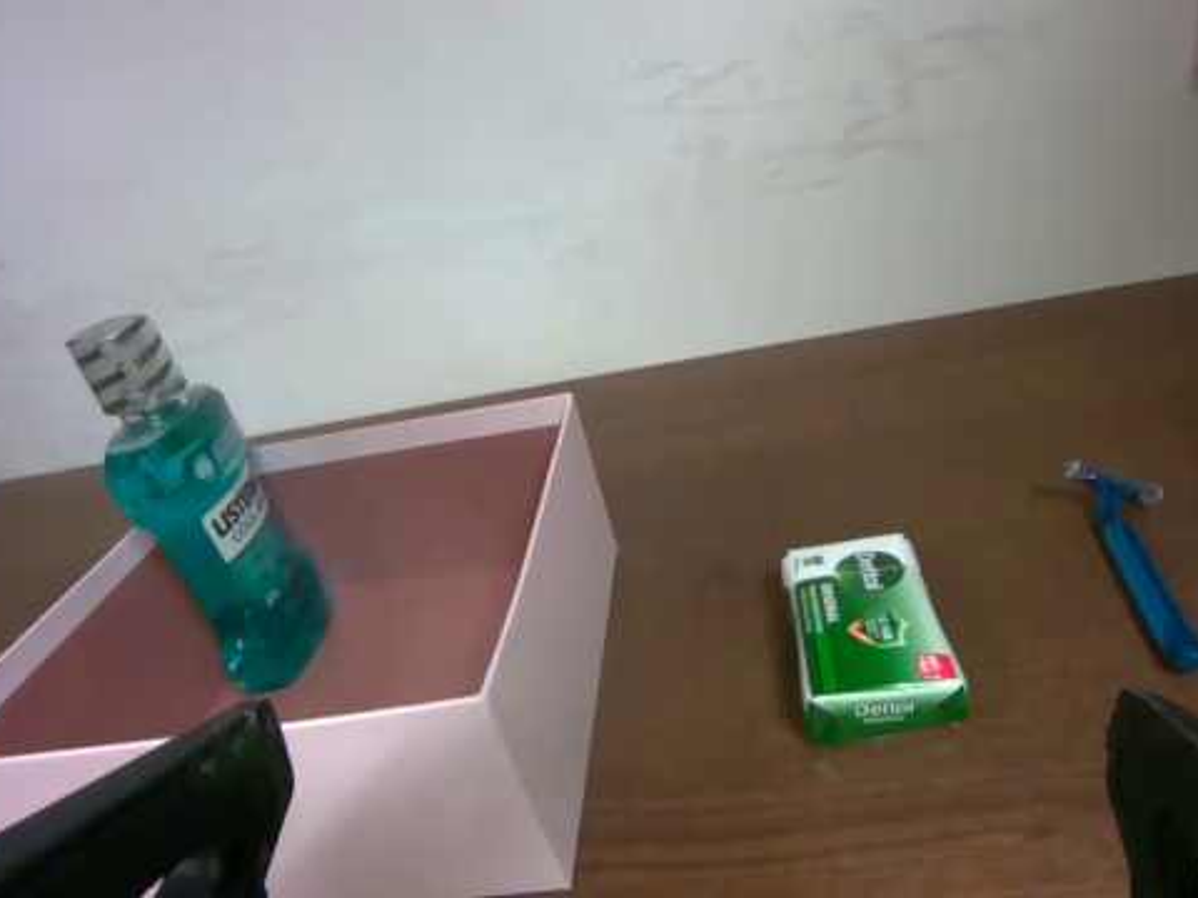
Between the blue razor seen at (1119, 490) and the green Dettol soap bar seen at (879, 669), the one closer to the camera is the green Dettol soap bar.
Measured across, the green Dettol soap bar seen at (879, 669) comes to 5.3 centimeters.
